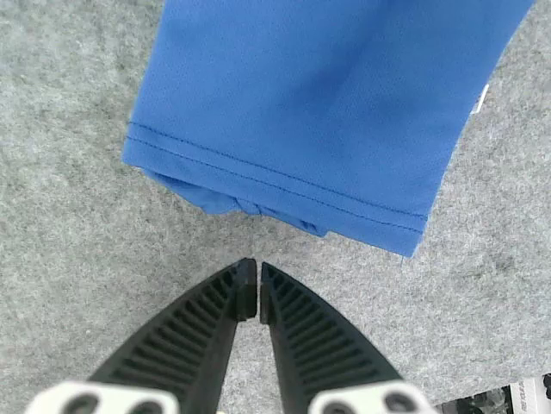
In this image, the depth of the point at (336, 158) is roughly 178 mm.
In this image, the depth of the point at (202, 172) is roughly 179 mm.
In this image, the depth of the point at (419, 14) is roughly 158 mm.
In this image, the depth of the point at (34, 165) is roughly 227 mm.
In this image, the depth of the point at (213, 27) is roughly 165 mm.
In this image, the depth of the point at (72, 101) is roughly 220 mm.
